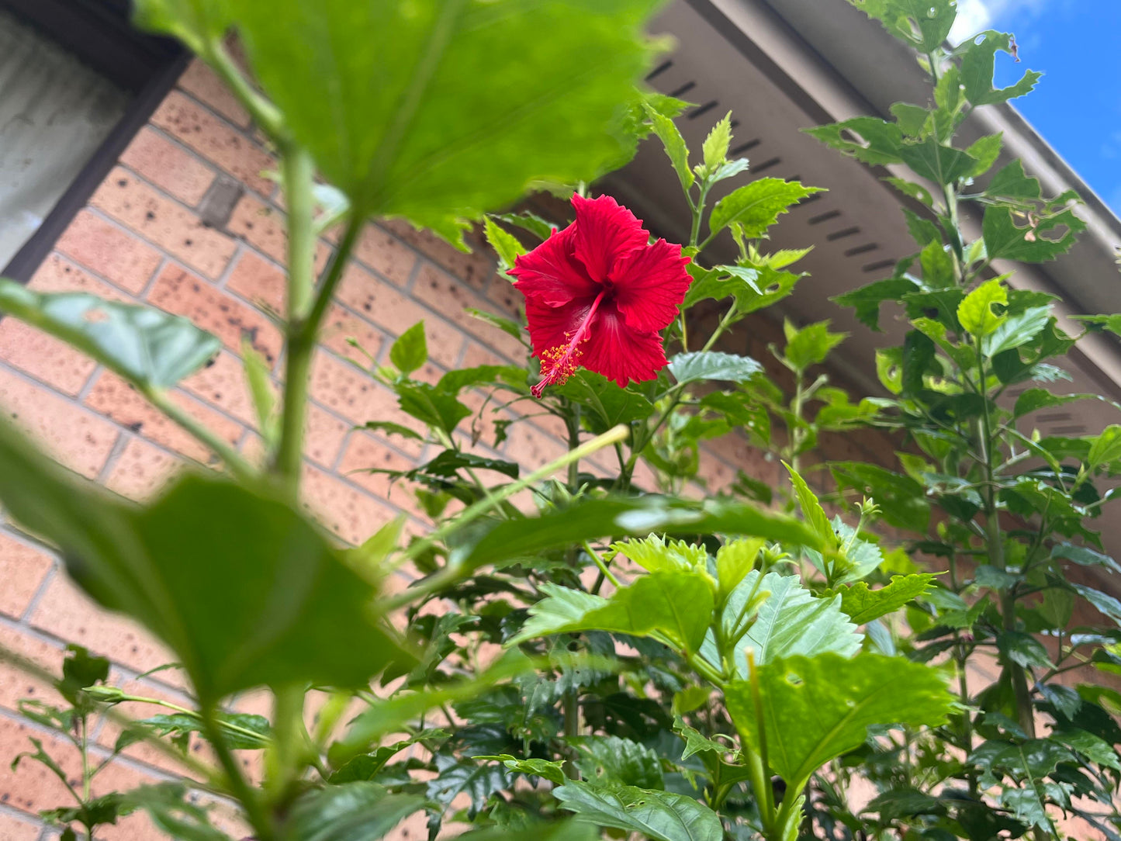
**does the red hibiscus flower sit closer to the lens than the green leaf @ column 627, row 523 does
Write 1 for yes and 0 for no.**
0

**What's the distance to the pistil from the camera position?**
515 millimetres

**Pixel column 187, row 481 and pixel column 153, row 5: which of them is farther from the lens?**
pixel column 153, row 5

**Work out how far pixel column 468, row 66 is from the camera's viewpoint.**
227 millimetres

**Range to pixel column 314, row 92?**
223 millimetres

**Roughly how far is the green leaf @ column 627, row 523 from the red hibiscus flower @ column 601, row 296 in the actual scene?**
336 millimetres

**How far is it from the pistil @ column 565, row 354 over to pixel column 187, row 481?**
341 millimetres

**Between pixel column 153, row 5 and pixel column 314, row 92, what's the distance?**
49 millimetres

